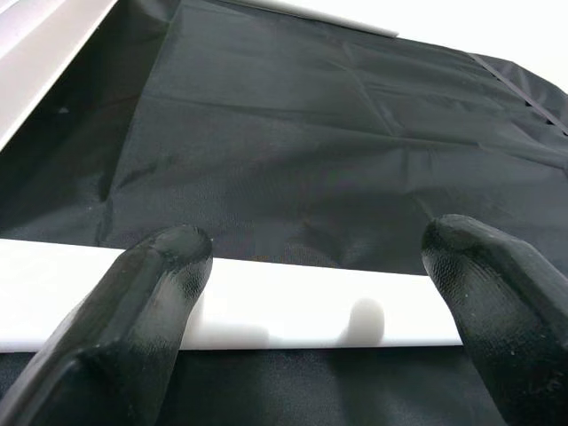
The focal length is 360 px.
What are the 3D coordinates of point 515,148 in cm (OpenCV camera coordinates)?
(23.8, -6.6, 37.2)

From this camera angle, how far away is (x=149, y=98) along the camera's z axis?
10.19 inches

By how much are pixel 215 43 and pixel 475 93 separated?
34.3cm

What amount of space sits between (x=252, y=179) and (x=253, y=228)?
0.135 ft

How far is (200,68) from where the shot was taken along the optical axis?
0.315 meters

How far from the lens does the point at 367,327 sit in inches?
5.79

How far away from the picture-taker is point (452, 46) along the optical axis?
0.657 metres

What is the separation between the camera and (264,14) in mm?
494

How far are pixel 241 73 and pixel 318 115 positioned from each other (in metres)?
0.085

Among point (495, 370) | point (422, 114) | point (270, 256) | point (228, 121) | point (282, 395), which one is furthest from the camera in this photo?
point (422, 114)

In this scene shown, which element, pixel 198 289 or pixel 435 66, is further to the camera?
pixel 435 66

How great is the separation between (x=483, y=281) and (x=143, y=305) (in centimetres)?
6.7

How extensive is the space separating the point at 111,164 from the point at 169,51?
174 millimetres

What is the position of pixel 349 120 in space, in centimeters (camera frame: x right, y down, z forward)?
(5.7, -8.1, 31.7)

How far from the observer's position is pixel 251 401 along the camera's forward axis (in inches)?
4.98

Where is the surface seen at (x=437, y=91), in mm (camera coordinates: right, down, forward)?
(187, -149, 444)

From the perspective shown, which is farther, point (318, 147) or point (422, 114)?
point (422, 114)

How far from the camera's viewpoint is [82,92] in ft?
0.795

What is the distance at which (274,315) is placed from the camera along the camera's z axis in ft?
0.460

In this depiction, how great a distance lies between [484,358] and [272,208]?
14.3 cm

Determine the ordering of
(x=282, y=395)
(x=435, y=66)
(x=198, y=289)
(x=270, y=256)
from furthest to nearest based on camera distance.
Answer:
(x=435, y=66), (x=270, y=256), (x=282, y=395), (x=198, y=289)

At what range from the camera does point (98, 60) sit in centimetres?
27.9

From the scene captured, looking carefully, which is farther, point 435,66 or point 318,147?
point 435,66
